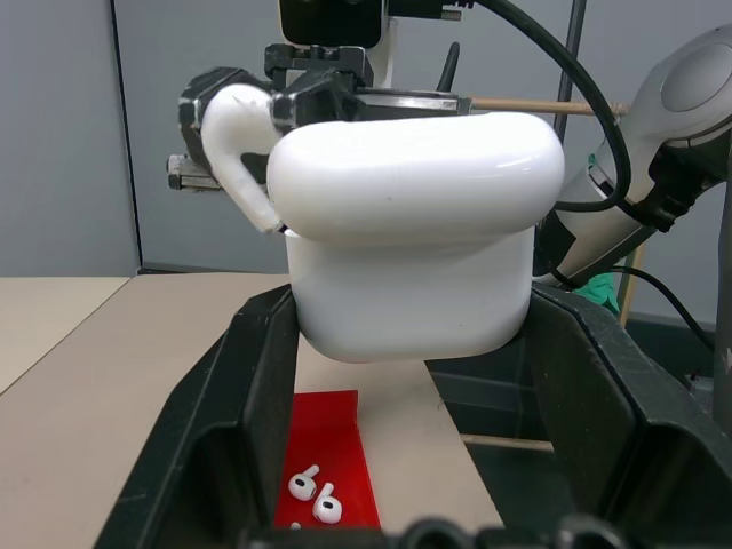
nearer the camera? the point at (x=678, y=181) or the point at (x=228, y=380)
It's the point at (x=228, y=380).
Give the depth of the point at (x=502, y=119) relative to the camera.
The camera is 7.4 centimeters from the point at (x=502, y=119).
Does the point at (x=371, y=280) appear deeper in the image than the point at (x=653, y=129)? (Y/N)
N.
Please determine how far apart the point at (x=678, y=181) and the point at (x=228, y=380) are.
approx 30.7 centimeters
